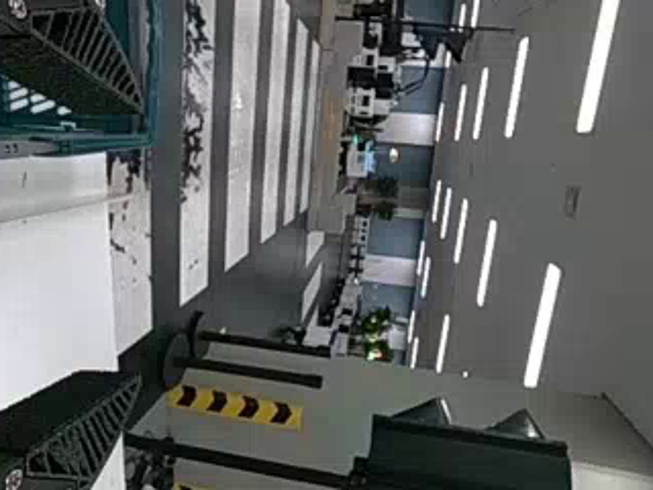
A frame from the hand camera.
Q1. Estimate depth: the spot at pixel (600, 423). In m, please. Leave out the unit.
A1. 2.650

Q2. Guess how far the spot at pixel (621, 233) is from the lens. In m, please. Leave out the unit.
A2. 3.004

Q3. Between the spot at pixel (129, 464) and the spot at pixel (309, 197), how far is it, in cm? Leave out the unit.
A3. 486.8

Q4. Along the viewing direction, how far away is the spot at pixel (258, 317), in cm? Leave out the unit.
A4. 443.9

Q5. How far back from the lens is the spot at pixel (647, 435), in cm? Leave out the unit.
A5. 251.1

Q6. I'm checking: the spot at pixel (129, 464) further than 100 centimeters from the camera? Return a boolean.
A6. true

